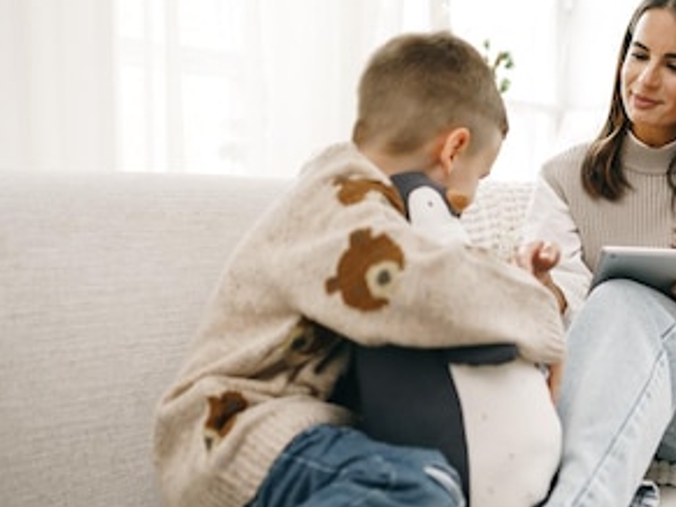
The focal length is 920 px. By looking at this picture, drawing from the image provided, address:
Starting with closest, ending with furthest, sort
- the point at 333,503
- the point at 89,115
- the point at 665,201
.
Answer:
the point at 333,503
the point at 665,201
the point at 89,115

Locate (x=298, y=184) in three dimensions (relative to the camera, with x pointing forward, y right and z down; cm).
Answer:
(99, -4, -7)

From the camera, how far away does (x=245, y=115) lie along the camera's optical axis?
2224 mm

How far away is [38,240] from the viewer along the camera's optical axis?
42.5 inches

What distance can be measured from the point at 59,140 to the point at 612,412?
128cm

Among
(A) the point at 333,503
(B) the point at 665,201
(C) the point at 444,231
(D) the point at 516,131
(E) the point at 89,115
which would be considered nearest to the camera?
(A) the point at 333,503

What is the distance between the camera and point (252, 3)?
2.18 m

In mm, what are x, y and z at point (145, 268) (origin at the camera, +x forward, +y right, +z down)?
(1157, -228, 19)

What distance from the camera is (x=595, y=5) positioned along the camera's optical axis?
11.5 ft

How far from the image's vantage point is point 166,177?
1.26 m

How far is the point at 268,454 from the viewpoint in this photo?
89cm

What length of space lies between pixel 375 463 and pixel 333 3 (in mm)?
1641

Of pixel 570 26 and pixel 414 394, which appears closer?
pixel 414 394

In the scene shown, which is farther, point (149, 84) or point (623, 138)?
point (149, 84)

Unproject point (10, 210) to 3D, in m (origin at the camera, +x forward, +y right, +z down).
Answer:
(1.07, -0.35, -0.05)

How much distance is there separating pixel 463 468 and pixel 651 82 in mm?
935

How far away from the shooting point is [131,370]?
1106mm

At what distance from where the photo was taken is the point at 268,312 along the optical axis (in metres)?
0.96

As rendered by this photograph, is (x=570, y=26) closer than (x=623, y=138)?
No

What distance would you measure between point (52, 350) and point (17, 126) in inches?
35.4

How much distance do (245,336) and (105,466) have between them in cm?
25

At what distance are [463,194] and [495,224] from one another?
0.68m
